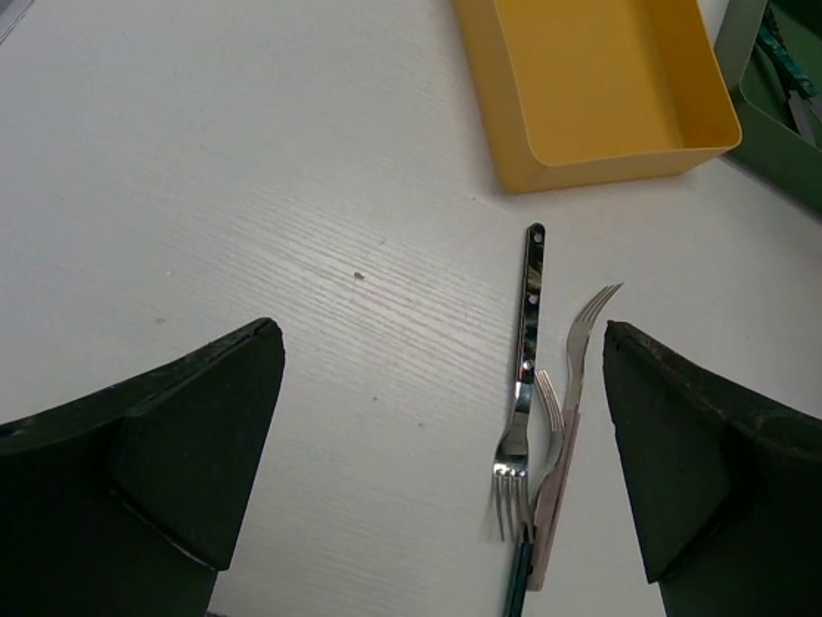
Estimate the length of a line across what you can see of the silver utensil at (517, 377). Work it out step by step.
True size: about 16.8 cm
Edge pixels: (511, 538), (521, 284)
Size in pixels = sqrt((521 - 511)^2 + (538 - 284)^2) = 254 px
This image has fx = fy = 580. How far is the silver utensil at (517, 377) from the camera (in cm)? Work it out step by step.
Depth = focal length * true size / size in pixels = 580 * 16.8 / 254 = 38.4 cm
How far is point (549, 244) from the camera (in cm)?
42.8
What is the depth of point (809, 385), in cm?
47.4
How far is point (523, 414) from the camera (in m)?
0.386
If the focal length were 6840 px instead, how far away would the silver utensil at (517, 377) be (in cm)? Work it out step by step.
Depth = focal length * true size / size in pixels = 6840 * 16.8 / 254 = 452.4 cm
